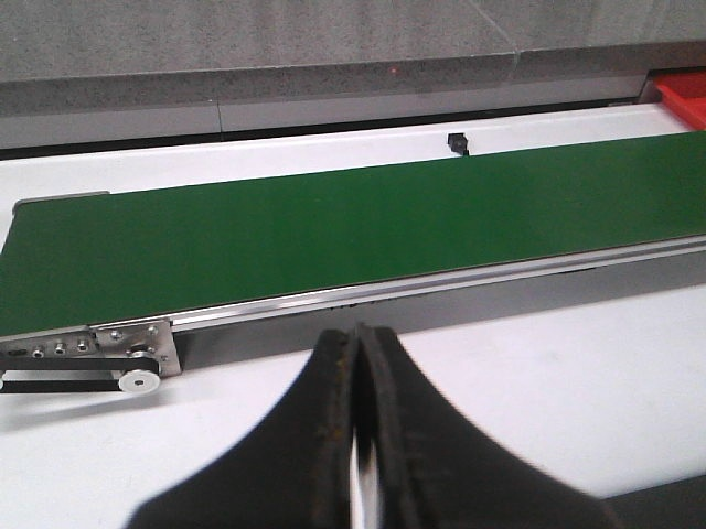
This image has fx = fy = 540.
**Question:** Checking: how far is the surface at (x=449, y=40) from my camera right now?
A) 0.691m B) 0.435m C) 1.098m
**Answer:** A) 0.691m

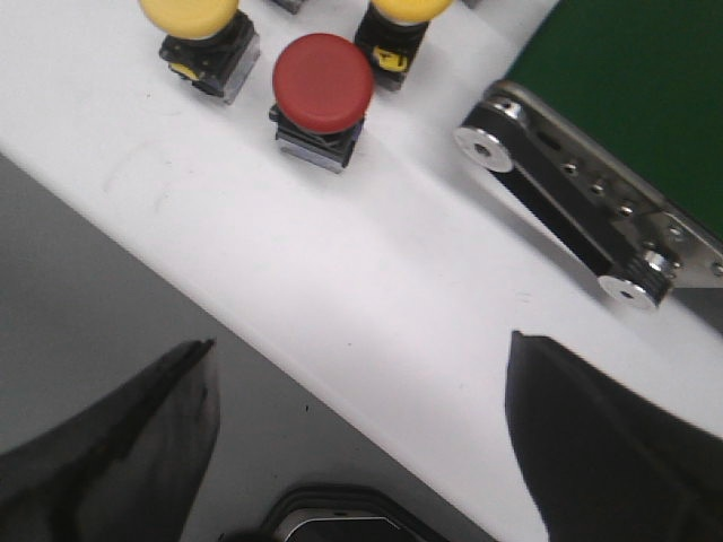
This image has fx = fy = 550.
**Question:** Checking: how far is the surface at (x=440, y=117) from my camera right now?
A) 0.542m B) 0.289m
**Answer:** B) 0.289m

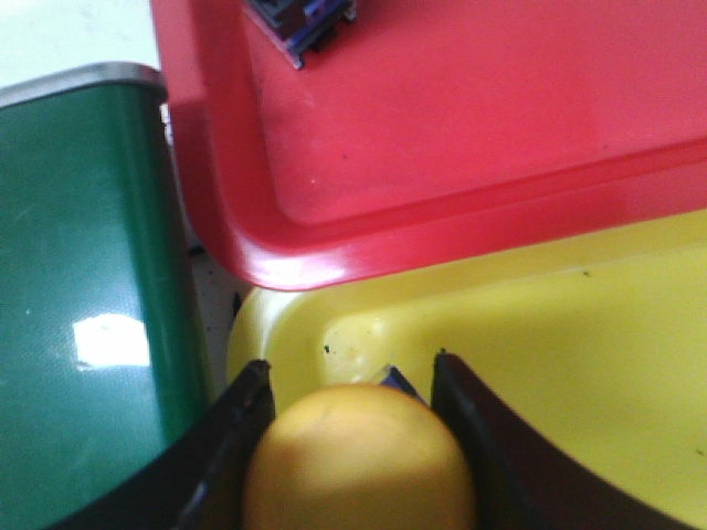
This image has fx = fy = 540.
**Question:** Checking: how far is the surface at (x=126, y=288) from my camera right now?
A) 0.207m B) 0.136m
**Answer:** B) 0.136m

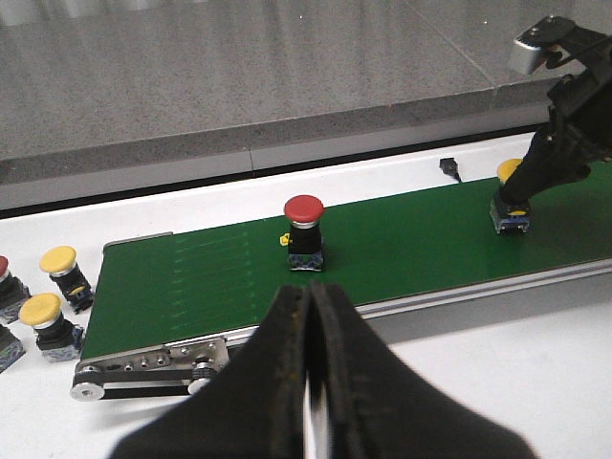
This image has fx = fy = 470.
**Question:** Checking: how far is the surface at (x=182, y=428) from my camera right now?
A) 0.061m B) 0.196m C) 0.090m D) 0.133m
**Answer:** A) 0.061m

